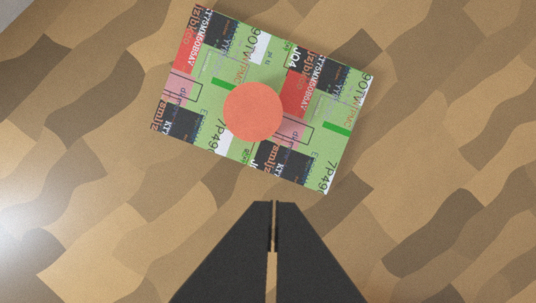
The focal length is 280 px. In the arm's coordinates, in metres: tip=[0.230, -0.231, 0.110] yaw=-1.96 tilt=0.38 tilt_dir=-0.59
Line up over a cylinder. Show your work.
Cylinder: pixel (253, 112)
Where the gripper would land: (261, 160)
Offset right in the picture ≈ -0.011 m
Offset up in the picture ≈ 0.051 m
Picture right, in the arm's axes = (cos(yaw), sin(yaw)) = (cos(-1.96), sin(-1.96)) = (-0.379, -0.925)
Picture up, in the arm's axes = (-sin(yaw), cos(yaw)) = (0.925, -0.379)
Move = offset right * picture right + offset up * picture up = -0.011 * (-0.379, -0.925) + 0.051 * (0.925, -0.379) = (0.051, -0.009) m
New position = tip + move = (0.230, -0.231) + (0.051, -0.009) = (0.281, -0.240) m
Length of the move = sqrt(0.051^2 + (-0.009)^2) = 0.052 m
Lined up before moving (within 0.02 m)? 0.052 >= 0.02, so no
